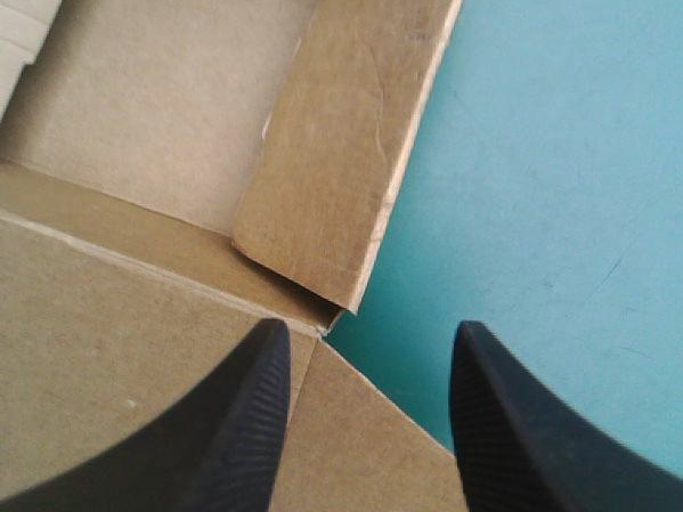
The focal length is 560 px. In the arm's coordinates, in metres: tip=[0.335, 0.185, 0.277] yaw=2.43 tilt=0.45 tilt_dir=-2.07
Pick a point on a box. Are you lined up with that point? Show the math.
Box: pixel (135, 119)
Going straight down, the gripper lands at: (398, 297)
Offset right in the image ≈ -0.154 m
Offset up in the image ≈ 0.099 m
Image right, in the arm's axes = (cos(yaw), sin(yaw)) = (cos(2.43), sin(2.43)) = (-0.757, 0.653)
Image up, in the arm's axes = (-sin(yaw), cos(yaw)) = (-0.653, -0.757)
Move = offset right × image right + offset up × image up = -0.154 × (-0.757, 0.653) + 0.099 × (-0.653, -0.757) = (0.052, -0.176) m
New position = tip + move = (0.335, 0.185) + (0.052, -0.176) = (0.387, 0.009) m
Distance to move = √(0.052² + (-0.176)²) = 0.184 m
Lined up (within 0.02 m)? 0.184 ≥ 0.02, so no
